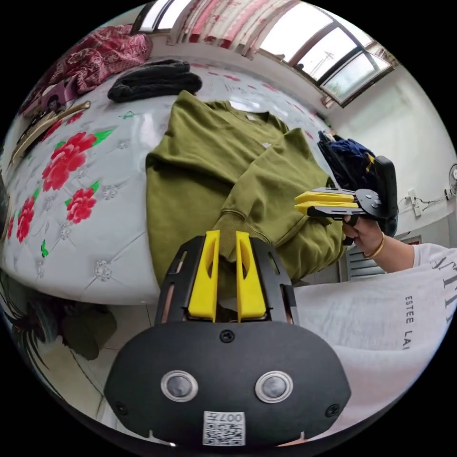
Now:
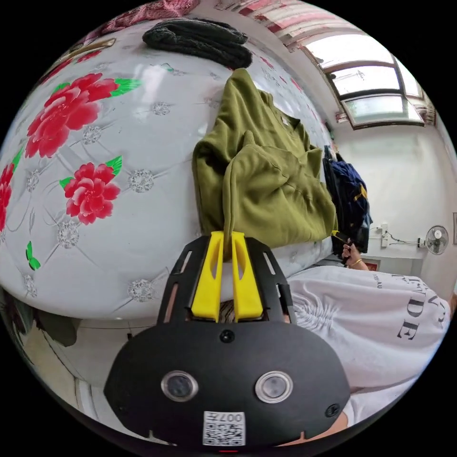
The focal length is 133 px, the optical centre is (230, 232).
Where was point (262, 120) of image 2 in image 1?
[213, 122]
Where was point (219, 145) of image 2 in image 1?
[159, 151]
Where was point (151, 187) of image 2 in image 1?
[115, 195]
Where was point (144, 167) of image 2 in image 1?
[112, 183]
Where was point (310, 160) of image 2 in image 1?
[290, 142]
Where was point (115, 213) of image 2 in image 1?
[92, 215]
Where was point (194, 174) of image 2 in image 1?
[147, 179]
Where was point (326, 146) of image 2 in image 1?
[321, 132]
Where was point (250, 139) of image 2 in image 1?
[190, 137]
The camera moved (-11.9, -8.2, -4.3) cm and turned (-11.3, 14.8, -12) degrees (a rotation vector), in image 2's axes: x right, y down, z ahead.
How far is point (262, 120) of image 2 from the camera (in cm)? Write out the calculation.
Match in image 1: (213, 122)
Lens distortion: too large to triangulate
Depth ≈ 25.1 cm
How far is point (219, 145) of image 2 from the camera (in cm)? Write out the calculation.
Match in image 1: (159, 151)
Lens distortion: too large to triangulate
Depth ≈ 17.1 cm
